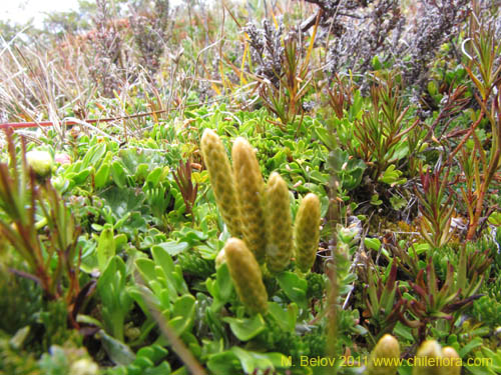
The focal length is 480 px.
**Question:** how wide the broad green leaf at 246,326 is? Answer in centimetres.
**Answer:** Best guess: 0.6 cm.

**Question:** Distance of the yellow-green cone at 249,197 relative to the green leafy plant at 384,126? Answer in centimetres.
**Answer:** I get 11.9 cm.

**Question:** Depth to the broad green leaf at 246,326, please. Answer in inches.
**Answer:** The depth is 5.3 in.

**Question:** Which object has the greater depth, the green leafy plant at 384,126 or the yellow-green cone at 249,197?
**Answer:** The green leafy plant is the more distant one.

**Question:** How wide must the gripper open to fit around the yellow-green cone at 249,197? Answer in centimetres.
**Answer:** 0.7 cm, roughly.

